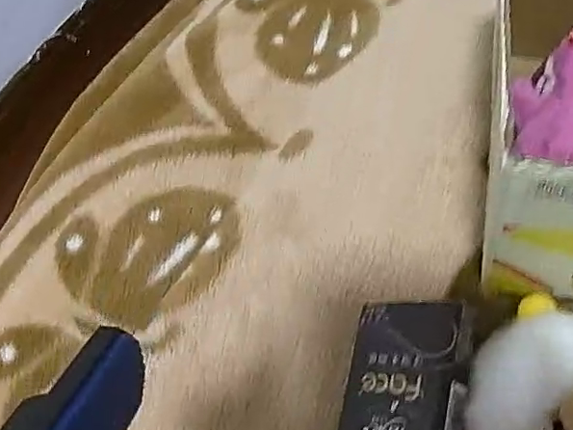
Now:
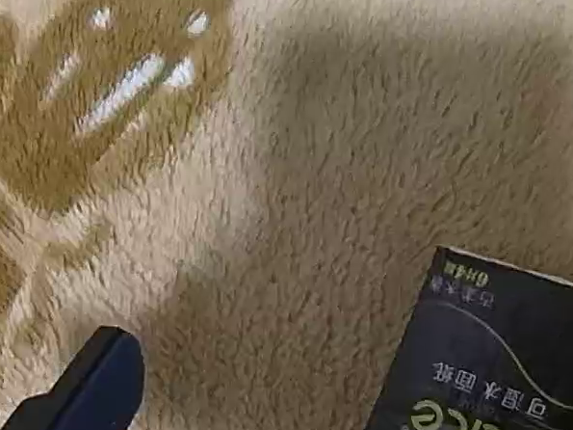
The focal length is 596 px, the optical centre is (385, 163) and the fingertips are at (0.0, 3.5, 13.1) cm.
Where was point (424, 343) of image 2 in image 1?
[362, 348]
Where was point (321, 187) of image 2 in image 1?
[297, 289]
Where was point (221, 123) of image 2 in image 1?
[238, 264]
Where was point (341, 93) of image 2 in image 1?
[303, 241]
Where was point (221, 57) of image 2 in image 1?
[233, 231]
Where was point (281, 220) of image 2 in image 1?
[278, 309]
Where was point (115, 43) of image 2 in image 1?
[166, 229]
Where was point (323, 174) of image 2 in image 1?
[298, 283]
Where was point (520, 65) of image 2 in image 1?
[401, 211]
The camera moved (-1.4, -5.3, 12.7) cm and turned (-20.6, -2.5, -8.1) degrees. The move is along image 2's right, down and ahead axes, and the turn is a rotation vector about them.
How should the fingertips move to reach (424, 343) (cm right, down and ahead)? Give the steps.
Match in image 1: (362, 348)
Lens distortion: small
Without the rotation = (362, 348) rotated by (20.6, 2.5, 8.1) degrees = (379, 126)
Shift in y = 126 - 343 = -217 px
Pixels from centre = 126 - 163 = -37 px
Depth = (focal length · move down - pixels from centre · move ahead) / shift = (596 · (-5.3) - (-37) · 12.7) / (-217) = (-3158.8 - (-469.9)) / (-217) = -2688.9 / (-217) = 12.4 cm
Right of the camera ≈ 0.9 cm
Down from the camera ≈ 3.9 cm
Offset = (right, down, depth) - fingertips = (0.9, 3.9, 12.4) - (0.0, 3.5, 13.1) = (0.9, 0.4, -0.7) cm
Is that point where the fingertips would close? yes
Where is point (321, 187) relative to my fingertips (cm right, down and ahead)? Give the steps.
Match in image 1: (297, 289)
Lens distortion: small
Without the rotation = (297, 289) rotated by (20.6, 2.5, 8.1) degrees = (323, 61)
Shift in y = 61 - 187 = -126 px
Pixels from centre = 61 - 163 = -102 px
Depth = (focal length · move down - pixels from centre · move ahead) / shift = (596 · (-5.3) - (-102) · 12.7) / (-126) = (-3158.8 - (-1295.4)) / (-126) = -1863.4 / (-126) = 14.8 cm
Right of the camera = (x - centre x) · depth / focal length = (321 - 385) · 14.8 / 596 = -1.6 cm
Down from the camera = (y - centre y) · depth / focal length = (187 - 163) · 14.8 / 596 = 0.6 cm
Offset = (right, down, depth) - fingertips = (-1.6, 0.6, 14.8) - (0.0, 3.5, 13.1) = (-1.6, -2.9, 1.7) cm
Is that point where the fingertips would close? no
